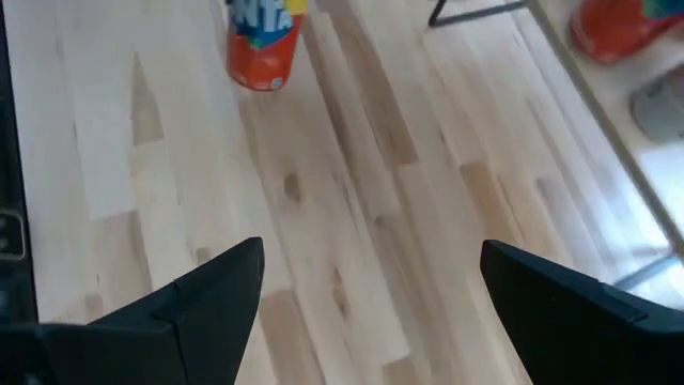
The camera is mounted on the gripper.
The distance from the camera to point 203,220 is 35.6 cm.
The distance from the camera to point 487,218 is 40.8 cm.
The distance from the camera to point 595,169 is 45.3 cm.
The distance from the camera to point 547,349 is 7.8 cm.
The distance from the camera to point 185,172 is 36.7 cm.
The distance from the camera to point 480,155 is 43.1 cm.
